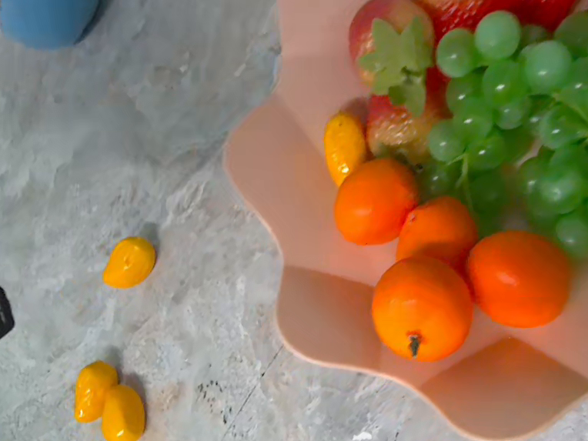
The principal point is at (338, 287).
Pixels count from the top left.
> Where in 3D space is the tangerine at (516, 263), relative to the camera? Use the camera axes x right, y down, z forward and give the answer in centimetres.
(5.8, -1.0, 20.2)
